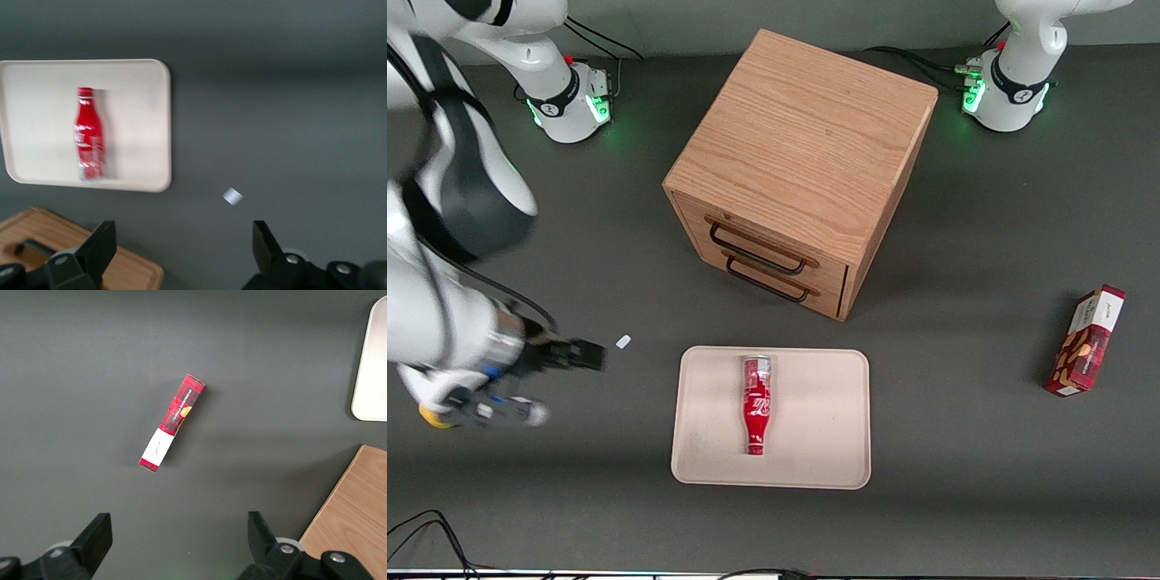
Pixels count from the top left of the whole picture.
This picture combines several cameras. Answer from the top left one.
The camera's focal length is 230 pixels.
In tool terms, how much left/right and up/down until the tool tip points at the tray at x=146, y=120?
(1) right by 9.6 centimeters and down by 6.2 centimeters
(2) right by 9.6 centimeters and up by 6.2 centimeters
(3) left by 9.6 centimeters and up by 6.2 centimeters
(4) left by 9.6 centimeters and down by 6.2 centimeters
3
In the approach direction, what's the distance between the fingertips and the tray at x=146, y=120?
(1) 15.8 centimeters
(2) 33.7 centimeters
2
